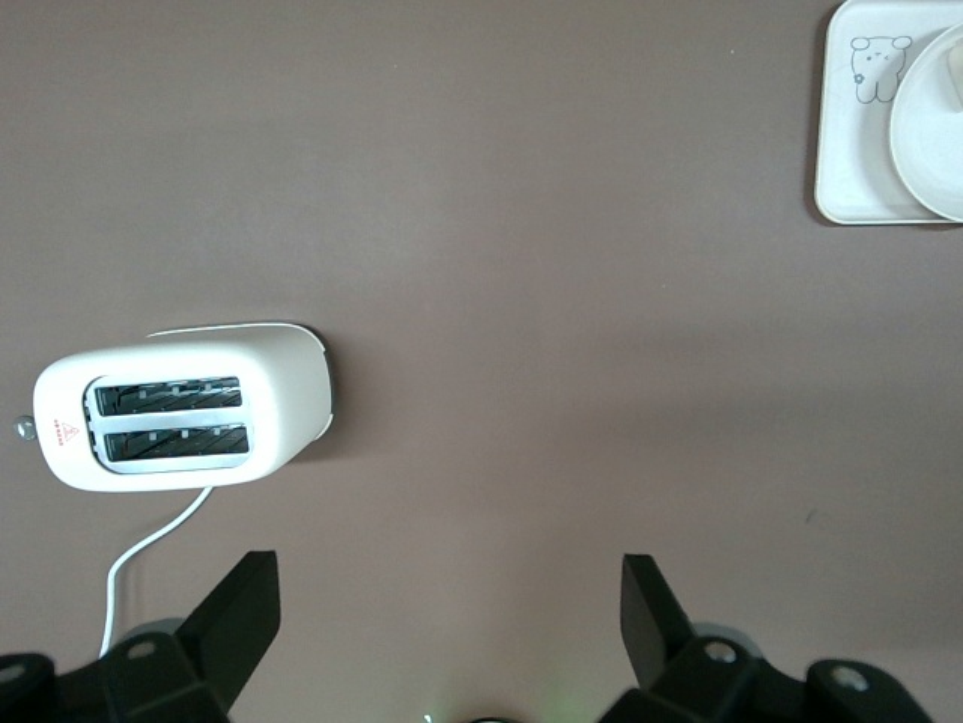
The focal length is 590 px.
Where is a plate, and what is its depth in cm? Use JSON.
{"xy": [927, 109], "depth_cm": 59.1}
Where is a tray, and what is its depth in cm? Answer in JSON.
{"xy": [861, 189], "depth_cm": 60.3}
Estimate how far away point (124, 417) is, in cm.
51.4
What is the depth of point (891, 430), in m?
0.648
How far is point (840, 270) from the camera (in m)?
0.622
